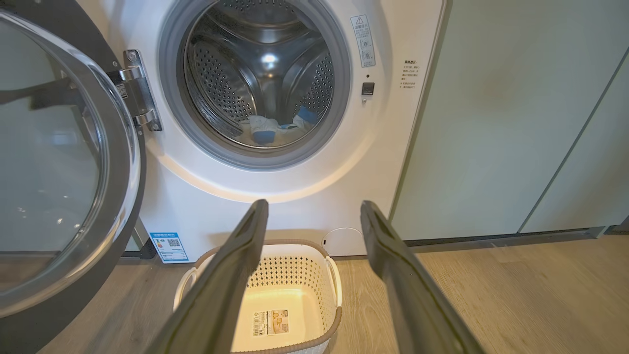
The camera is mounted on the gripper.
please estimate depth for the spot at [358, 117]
The estimated depth of the spot at [358, 117] from the camera is 47.2 centimetres.
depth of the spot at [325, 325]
Judging by eye, the spot at [325, 325] is 50.6 centimetres from the camera.
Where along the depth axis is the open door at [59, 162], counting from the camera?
The distance from the camera to the open door at [59, 162] is 28.2 centimetres.
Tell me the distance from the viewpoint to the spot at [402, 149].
The estimated depth of the spot at [402, 149] from the camera is 50.0 centimetres.
